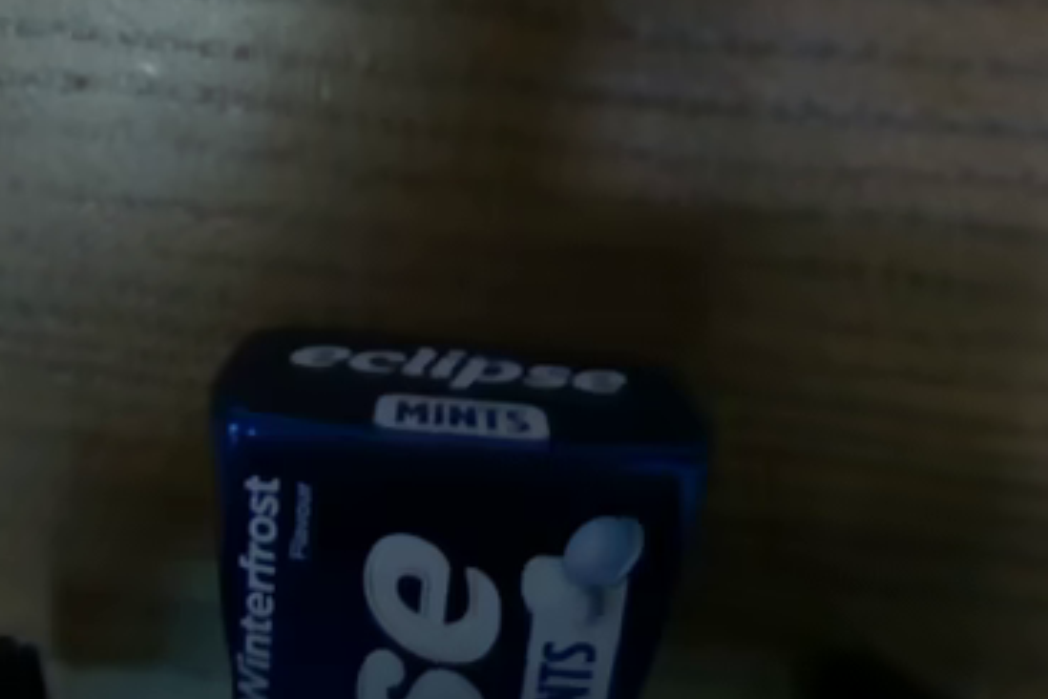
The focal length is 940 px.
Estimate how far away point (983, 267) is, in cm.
8.1
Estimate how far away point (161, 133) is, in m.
0.083
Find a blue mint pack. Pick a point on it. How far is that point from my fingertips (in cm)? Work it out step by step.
Where the fingertips would meet: pixel (436, 647), depth: about 9.9 cm
Blue mint pack: pixel (468, 482), depth: about 6.7 cm
Forward = object depth - fingertip depth = 6.7 - 9.9 = -3.2 cm
Right of the fingertips: about 0.2 cm
Down from the fingertips: about -2.2 cm
Total distance = sqrt(forward^2 + right^2 + down^2) = sqrt((-3.2)^2 + 0.2^2 + (-2.2)^2) = 3.9 cm
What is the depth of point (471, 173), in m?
0.081
